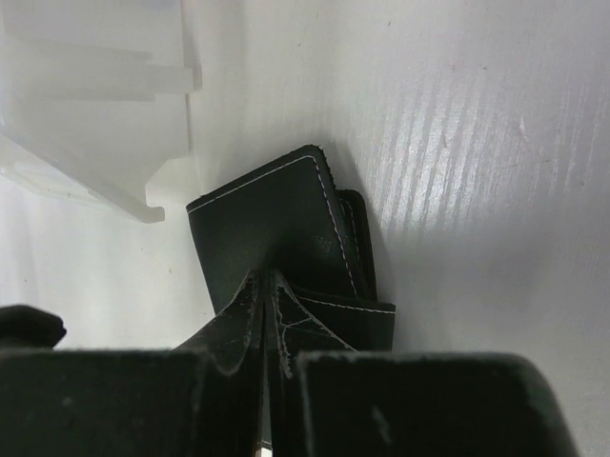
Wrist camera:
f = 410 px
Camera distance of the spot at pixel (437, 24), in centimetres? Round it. 11 centimetres
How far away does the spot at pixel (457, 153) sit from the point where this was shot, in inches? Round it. 5 inches
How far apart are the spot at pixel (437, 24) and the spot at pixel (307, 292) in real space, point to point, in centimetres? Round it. 9 centimetres
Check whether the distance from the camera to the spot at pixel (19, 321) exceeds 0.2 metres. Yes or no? no
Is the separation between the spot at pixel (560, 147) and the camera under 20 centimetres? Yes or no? yes
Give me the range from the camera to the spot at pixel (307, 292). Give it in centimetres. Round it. 14 centimetres
